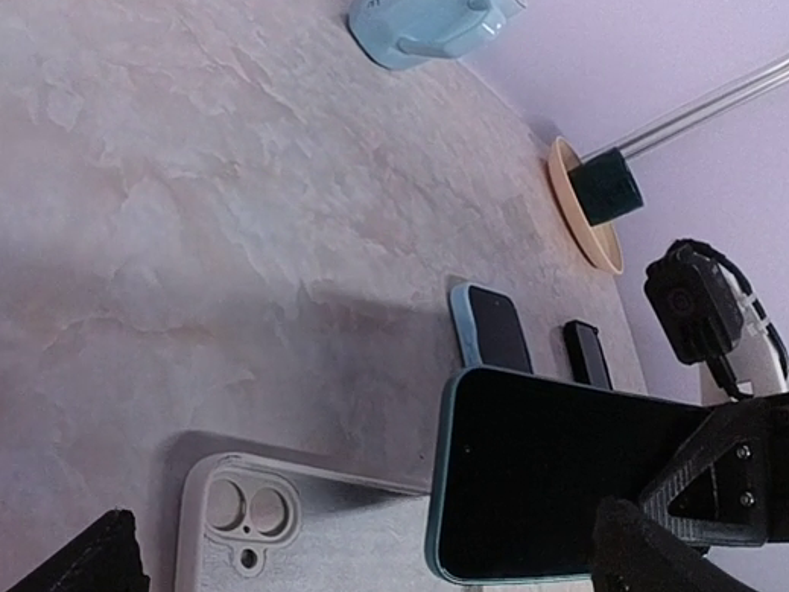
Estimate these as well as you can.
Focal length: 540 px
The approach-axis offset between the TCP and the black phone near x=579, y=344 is 12.2 inches.
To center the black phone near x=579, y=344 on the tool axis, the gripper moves 7.6 inches right and 6.4 inches down.
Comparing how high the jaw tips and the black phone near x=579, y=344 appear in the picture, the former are lower.
